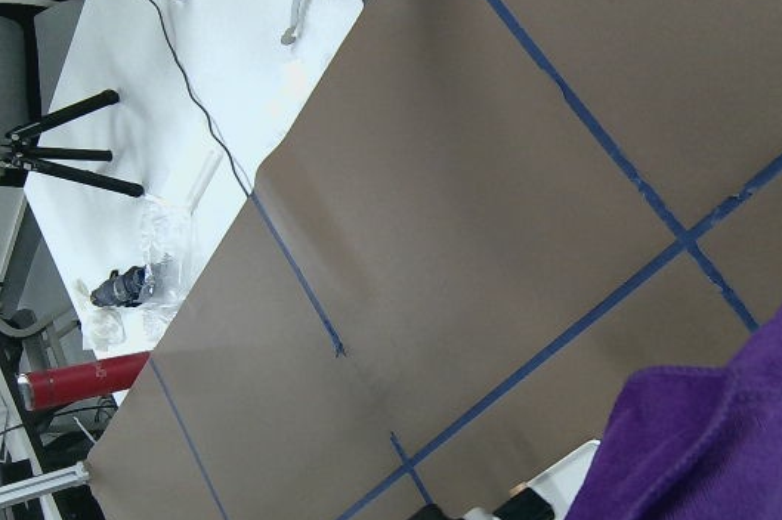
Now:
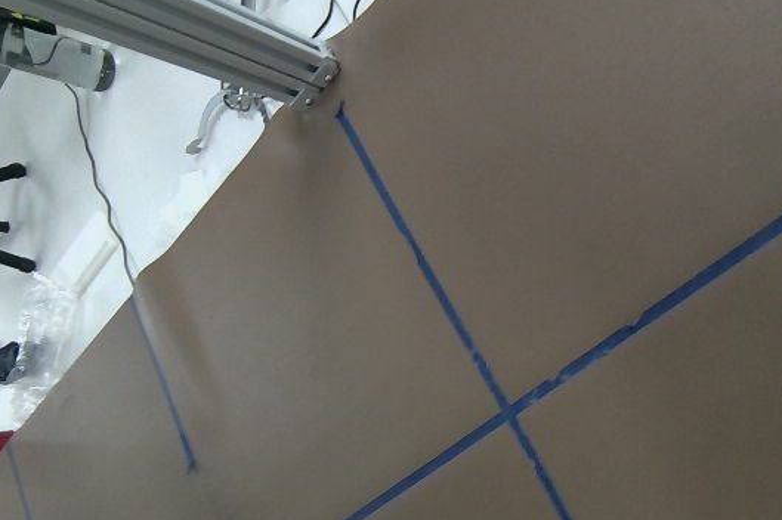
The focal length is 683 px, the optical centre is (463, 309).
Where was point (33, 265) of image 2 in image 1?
[141, 189]
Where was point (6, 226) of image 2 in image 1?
[109, 155]
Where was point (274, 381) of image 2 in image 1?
[416, 252]
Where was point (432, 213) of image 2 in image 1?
[577, 39]
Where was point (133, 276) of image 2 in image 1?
[245, 181]
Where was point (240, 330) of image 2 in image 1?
[373, 206]
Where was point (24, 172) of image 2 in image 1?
[117, 97]
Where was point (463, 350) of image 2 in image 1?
[627, 182]
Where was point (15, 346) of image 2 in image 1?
[138, 269]
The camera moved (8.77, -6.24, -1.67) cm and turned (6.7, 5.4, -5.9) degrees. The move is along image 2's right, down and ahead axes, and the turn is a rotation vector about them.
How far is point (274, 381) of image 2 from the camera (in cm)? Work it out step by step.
In image 1: (416, 252)
Lens distortion: small
Corrected for the turn = (416, 252) rotated by (-6.7, -5.4, 5.9) degrees = (353, 324)
Shift in x = 353 - 274 = 79 px
Pixels from centre = 353 - 463 = -110 px
Depth = (focal length × move right - pixels from centre × move ahead) / shift = (683 × 8.77 - (-110) × (-1.67)) / 79 = (5989.91 - 183.7) / 79 = 5806.21 / 79 = 73.5 cm
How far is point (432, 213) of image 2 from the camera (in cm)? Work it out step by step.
In image 1: (577, 39)
Lens distortion: small
Corrected for the turn = (577, 39) rotated by (-6.7, -5.4, 5.9) degrees = (530, 139)
Shift in x = 530 - 432 = 98 px
Pixels from centre = 530 - 463 = 67 px
Depth = (focal length × move right - pixels from centre × move ahead) / shift = (683 × 8.77 - 67 × (-1.67)) / 98 = (5989.91 - (-111.89)) / 98 = 6101.8 / 98 = 62.3 cm
